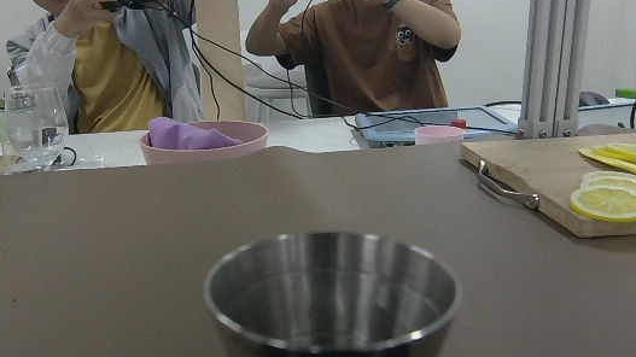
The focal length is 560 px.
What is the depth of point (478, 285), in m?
0.38
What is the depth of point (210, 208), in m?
0.54
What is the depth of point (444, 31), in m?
1.54
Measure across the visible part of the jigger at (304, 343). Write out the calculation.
Physical span: about 6.1 cm
Edges: (223, 343), (441, 343)
Apparent span = 441 - 223 = 218 px
